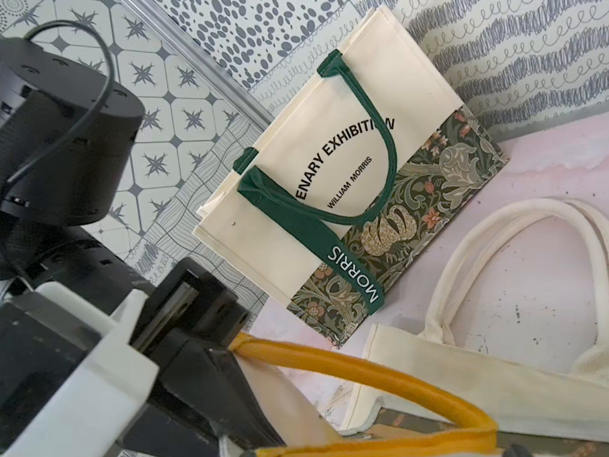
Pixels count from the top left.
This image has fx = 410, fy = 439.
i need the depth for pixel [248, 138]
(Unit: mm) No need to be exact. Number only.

932

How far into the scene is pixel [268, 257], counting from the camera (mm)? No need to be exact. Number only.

535

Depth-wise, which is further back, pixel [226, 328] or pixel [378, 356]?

pixel [378, 356]

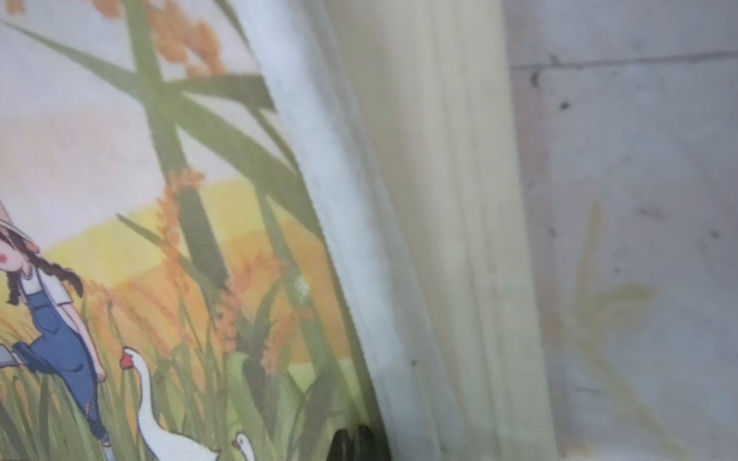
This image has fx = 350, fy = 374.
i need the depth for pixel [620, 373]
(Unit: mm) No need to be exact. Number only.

83

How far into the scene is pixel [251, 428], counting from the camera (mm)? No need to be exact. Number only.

112

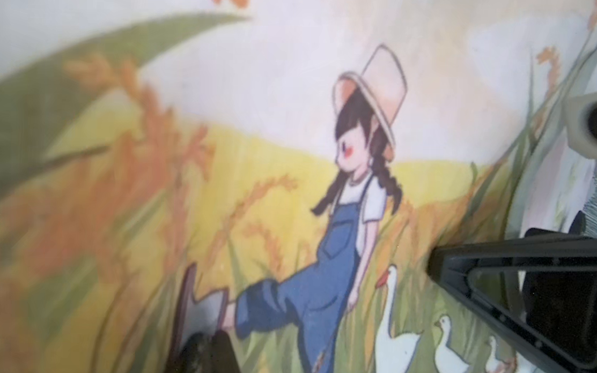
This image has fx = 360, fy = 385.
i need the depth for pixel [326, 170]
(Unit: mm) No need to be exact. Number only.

114

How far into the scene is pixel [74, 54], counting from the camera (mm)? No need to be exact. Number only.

48

